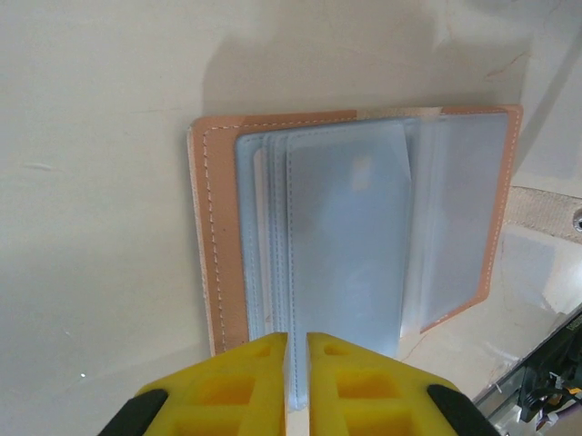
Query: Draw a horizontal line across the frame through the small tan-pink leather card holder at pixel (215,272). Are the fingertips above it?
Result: No.
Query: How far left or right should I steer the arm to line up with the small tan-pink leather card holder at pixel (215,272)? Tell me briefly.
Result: From here, 2.3 cm to the left.
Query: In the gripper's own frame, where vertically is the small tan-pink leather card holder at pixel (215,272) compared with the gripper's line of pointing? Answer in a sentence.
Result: Shift 1.5 cm up to line up.
